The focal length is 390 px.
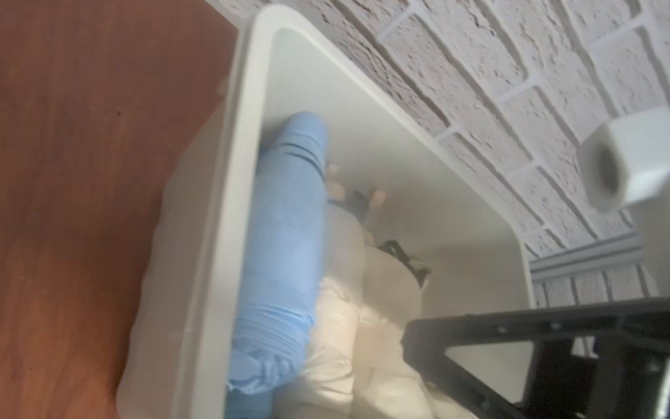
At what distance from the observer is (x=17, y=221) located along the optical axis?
0.644 feet

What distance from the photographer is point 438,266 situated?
39.2cm

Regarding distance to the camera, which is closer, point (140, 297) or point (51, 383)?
point (51, 383)

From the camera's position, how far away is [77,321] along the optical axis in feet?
0.664

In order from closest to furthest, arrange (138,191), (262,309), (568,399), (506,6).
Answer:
(262,309), (568,399), (138,191), (506,6)

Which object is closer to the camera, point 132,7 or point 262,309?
point 262,309

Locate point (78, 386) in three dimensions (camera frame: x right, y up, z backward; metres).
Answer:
(-0.150, -0.097, -0.191)

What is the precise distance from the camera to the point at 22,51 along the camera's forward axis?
23.4 cm

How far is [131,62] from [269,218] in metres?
0.216

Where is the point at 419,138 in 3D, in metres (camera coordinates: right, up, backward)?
(0.051, 0.041, -0.281)

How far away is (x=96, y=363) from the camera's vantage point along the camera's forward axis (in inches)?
7.96

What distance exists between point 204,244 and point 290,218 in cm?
5.5

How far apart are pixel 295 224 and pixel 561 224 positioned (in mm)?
738

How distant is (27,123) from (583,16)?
0.522 metres

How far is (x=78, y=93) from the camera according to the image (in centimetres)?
25.5

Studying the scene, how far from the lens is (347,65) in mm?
236

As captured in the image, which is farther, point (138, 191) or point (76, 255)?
point (138, 191)

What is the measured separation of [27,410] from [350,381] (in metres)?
0.185

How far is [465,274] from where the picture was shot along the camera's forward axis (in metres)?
0.375

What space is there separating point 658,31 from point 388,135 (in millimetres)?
379

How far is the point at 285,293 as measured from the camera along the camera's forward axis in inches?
6.08

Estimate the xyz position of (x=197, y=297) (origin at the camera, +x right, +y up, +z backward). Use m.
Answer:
(-0.045, -0.027, -0.117)

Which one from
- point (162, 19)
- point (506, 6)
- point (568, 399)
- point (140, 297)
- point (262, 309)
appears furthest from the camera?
point (506, 6)
